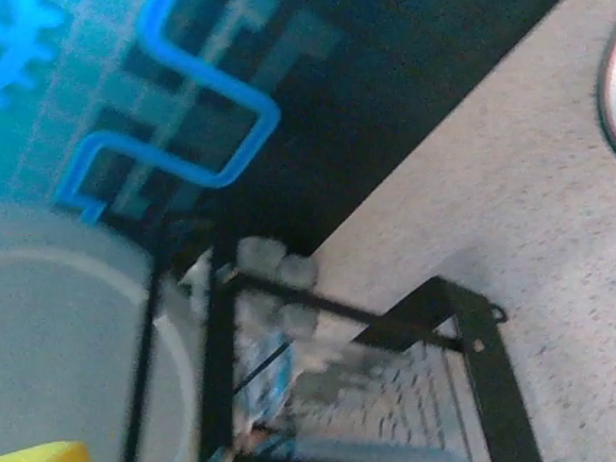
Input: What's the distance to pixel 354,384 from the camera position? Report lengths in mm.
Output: ~401 mm
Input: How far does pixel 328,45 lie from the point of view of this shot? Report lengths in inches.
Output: ~20.6 in
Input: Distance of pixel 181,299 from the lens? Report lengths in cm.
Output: ~33.6 cm
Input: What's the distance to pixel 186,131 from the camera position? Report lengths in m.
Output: ~0.589 m
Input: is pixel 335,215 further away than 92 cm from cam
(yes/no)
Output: no
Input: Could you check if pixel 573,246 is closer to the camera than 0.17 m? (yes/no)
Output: no
